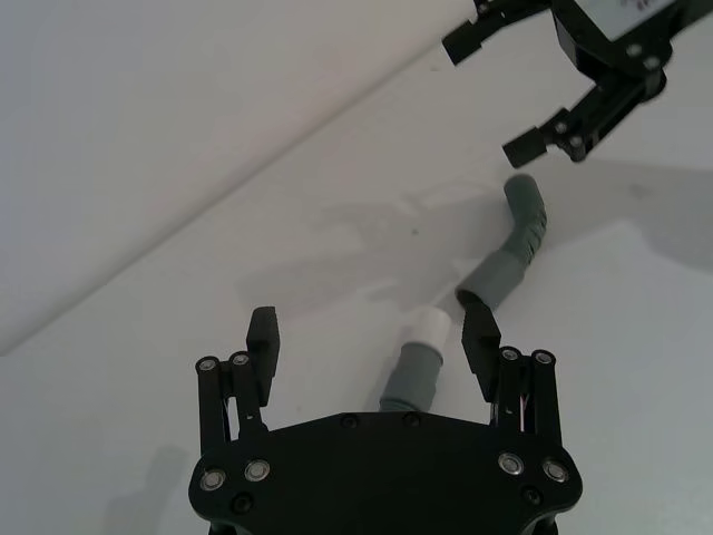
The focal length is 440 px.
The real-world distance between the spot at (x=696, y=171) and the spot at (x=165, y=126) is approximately 526 millimetres.
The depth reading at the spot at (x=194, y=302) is 324 millimetres.
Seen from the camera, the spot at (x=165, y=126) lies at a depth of 371 millimetres.
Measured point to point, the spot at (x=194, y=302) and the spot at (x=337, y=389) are 128 millimetres apart.
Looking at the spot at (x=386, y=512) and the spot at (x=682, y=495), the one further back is the spot at (x=682, y=495).
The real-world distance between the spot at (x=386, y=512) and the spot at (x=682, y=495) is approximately 238 millimetres.
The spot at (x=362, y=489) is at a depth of 97 millimetres.
